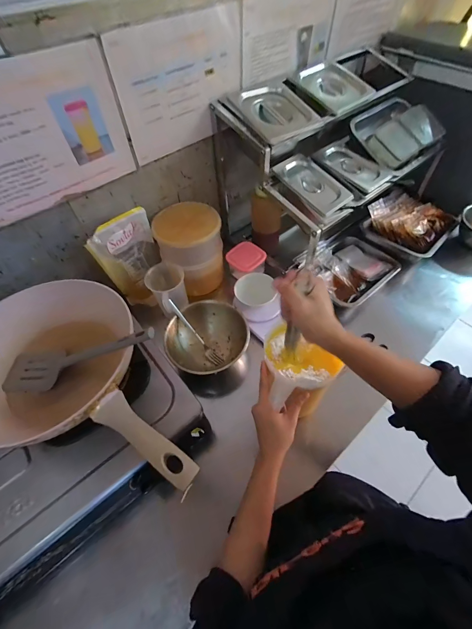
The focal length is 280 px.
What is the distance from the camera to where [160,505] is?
551 millimetres

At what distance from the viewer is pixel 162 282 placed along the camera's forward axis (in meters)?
0.812

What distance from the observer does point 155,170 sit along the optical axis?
644 mm

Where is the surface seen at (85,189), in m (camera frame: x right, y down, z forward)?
(-0.304, -0.252, 0.562)

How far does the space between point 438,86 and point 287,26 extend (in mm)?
495

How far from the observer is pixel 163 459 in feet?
1.101

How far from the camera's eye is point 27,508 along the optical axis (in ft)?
1.438

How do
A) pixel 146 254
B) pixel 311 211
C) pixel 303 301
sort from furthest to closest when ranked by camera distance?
pixel 146 254 → pixel 311 211 → pixel 303 301

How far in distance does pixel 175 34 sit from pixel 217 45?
100mm

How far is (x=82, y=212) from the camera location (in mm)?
591

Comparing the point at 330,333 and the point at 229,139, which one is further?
the point at 229,139

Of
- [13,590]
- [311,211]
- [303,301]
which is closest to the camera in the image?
[303,301]

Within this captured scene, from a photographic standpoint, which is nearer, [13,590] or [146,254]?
[13,590]

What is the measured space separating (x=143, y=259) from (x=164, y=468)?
51.5 cm

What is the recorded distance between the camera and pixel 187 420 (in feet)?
1.666

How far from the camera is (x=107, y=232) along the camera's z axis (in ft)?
1.984

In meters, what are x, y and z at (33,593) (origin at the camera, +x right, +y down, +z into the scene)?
(-0.318, 0.440, 0.437)

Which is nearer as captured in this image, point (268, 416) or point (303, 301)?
point (303, 301)

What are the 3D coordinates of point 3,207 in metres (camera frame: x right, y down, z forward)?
(-0.414, -0.191, 0.494)

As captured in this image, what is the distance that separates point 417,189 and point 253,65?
67.4 centimetres

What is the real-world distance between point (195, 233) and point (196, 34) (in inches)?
14.44

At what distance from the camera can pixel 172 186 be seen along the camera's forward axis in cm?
70.2

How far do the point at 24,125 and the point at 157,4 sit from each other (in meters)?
0.300
